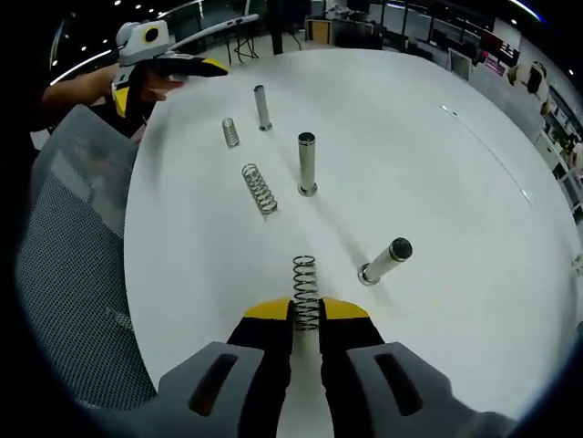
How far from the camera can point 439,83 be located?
375mm

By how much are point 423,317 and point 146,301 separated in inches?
9.07

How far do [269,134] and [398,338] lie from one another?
0.240 m

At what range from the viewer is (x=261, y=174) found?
0.598 feet

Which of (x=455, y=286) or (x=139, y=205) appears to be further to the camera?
(x=139, y=205)

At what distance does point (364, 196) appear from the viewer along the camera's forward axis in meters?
0.164

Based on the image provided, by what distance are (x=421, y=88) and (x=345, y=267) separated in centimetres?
47.5

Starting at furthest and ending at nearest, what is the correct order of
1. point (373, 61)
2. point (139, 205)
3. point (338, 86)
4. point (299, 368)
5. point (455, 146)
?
point (373, 61) > point (338, 86) > point (455, 146) > point (139, 205) > point (299, 368)

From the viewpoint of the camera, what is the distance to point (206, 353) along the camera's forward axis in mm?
50

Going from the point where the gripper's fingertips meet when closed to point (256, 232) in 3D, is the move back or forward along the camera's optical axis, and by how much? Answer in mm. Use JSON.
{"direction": "forward", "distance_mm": 26}

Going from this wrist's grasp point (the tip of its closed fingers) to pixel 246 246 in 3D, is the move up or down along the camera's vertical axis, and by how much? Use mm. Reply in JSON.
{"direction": "up", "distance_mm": 38}

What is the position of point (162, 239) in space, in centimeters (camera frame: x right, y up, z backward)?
(-13.1, -2.2, -15.1)

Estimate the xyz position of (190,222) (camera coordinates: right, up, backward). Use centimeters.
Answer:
(-10.0, -0.6, -15.9)

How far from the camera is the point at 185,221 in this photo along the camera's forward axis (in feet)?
0.524

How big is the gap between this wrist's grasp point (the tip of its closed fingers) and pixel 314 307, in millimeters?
10

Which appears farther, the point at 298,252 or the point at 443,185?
the point at 443,185

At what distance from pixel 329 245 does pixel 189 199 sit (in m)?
0.141

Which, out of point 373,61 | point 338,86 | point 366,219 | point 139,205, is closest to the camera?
point 366,219

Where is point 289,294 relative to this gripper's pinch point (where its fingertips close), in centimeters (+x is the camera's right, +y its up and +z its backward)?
(-1.1, 0.8, -0.1)

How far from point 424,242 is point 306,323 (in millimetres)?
116

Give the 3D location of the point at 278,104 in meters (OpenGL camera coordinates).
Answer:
(-0.031, 0.167, -0.255)

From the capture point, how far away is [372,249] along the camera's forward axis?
0.139 m

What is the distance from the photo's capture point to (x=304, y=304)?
120 millimetres

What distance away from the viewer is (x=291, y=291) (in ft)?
0.418

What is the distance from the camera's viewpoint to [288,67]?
0.367m

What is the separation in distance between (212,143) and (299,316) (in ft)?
0.709

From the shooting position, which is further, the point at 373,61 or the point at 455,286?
the point at 373,61
